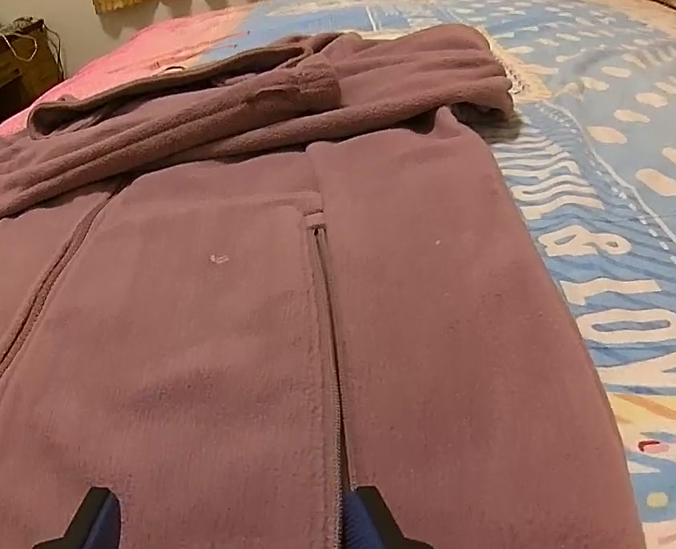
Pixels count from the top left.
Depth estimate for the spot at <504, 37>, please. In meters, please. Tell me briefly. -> Maybe 0.508 meters.
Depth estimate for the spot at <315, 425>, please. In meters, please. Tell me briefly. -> Maybe 0.134 meters.
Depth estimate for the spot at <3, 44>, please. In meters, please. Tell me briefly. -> Maybe 1.574 meters.
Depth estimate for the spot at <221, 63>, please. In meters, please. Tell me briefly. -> Maybe 0.376 meters.
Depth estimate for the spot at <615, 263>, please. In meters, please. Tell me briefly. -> Maybe 0.183 meters.
